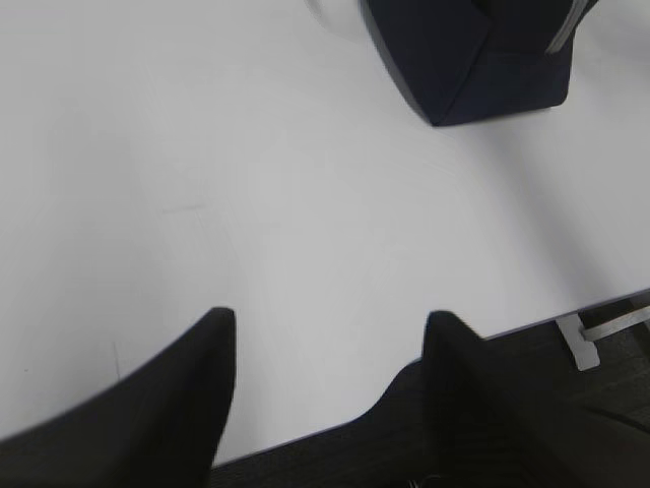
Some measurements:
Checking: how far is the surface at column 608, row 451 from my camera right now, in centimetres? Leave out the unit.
6
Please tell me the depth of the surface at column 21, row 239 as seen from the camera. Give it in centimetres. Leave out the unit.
35
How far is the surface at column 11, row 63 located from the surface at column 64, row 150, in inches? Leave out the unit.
4
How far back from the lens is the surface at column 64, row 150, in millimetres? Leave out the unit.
390
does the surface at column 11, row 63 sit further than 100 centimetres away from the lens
No.
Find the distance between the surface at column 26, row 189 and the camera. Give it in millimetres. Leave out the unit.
369
